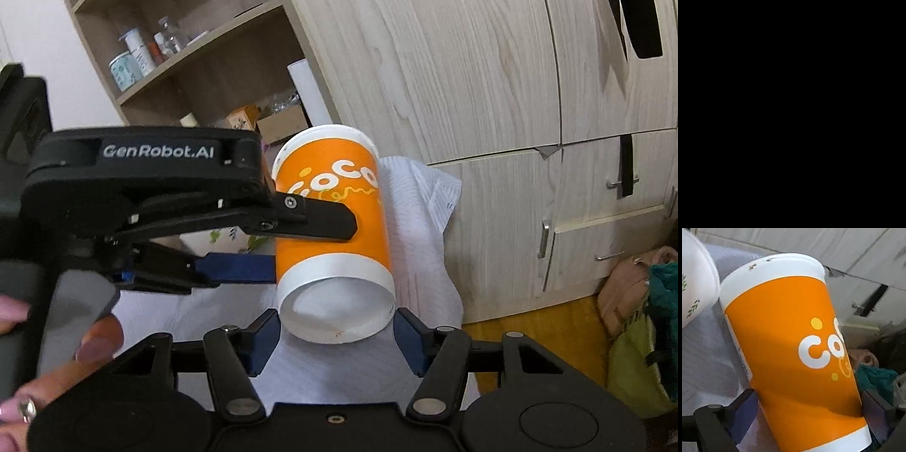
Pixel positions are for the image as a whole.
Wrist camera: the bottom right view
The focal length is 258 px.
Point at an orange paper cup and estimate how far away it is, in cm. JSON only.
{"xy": [794, 359], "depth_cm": 14.3}
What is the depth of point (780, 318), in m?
0.147
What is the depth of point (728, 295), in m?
0.157
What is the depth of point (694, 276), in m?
0.141
